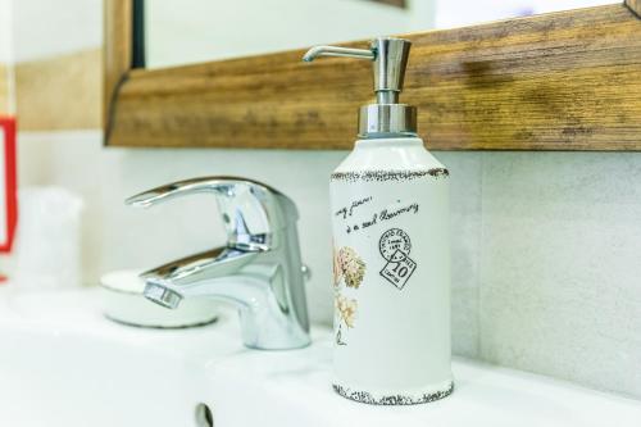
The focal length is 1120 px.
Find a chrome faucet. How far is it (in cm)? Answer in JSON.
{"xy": [241, 262], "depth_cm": 72.7}
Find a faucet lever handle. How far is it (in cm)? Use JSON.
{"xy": [235, 208], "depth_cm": 73.2}
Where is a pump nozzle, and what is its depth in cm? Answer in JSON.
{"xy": [383, 85], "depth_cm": 62.8}
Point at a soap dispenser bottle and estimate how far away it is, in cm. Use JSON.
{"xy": [389, 248], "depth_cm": 61.5}
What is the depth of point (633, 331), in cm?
63.8
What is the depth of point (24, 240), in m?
0.960
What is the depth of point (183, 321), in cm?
80.2
